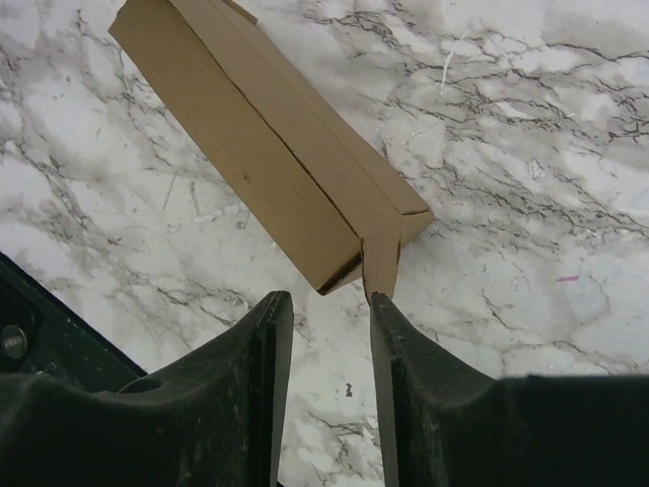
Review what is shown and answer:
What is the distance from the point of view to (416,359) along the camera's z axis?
86mm

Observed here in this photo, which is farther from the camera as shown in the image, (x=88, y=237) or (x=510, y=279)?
(x=88, y=237)

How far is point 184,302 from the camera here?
34.0 cm

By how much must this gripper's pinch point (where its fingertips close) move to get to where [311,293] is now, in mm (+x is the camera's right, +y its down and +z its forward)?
(-10, 15, 153)

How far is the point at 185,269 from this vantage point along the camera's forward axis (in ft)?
1.106

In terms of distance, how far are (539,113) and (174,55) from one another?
19.9cm

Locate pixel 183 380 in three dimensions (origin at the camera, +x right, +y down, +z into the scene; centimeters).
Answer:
(-2.4, 2.4, 7.7)

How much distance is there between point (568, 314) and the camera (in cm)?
24.7

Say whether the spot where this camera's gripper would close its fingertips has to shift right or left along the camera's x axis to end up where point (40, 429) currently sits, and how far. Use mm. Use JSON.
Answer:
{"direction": "left", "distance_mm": 23}

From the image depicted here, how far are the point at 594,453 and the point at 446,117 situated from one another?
0.259 meters

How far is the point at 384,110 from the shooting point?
27.7cm

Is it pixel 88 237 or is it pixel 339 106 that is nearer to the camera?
pixel 339 106

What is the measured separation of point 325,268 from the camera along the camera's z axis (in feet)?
0.654

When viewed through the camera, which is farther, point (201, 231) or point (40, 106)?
point (40, 106)

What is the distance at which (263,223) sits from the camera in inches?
8.27

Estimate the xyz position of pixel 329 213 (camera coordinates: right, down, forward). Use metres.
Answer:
(0.002, -0.013, 0.195)

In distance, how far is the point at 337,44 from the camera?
0.286m

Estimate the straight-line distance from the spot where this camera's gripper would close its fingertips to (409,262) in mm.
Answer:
138

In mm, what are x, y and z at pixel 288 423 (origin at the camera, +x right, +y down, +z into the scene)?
(-25, 129, 315)

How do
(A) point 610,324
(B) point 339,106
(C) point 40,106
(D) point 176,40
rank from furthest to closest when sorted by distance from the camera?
(C) point 40,106 > (B) point 339,106 > (A) point 610,324 > (D) point 176,40

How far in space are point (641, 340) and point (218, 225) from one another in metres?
0.277

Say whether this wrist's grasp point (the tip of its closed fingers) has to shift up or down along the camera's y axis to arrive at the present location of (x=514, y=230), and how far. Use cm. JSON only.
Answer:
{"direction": "up", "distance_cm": 2.7}

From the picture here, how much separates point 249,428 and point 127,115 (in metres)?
0.328

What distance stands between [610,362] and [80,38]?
443mm

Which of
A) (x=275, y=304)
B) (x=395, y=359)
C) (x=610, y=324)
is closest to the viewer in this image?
(x=395, y=359)

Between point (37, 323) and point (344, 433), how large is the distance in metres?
0.285

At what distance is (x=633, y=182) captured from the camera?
232mm
